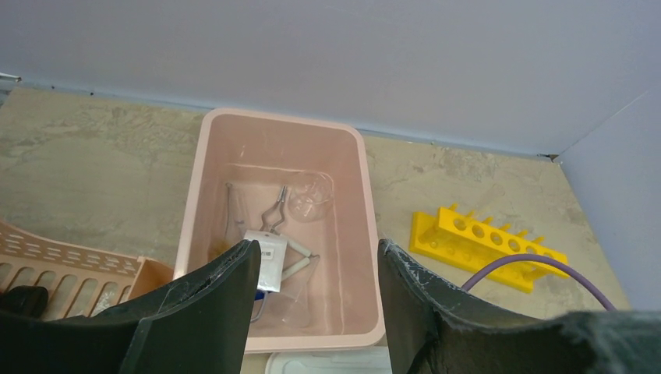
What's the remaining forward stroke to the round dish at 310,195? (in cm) 29 cm
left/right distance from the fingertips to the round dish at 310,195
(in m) 0.03 m to the left
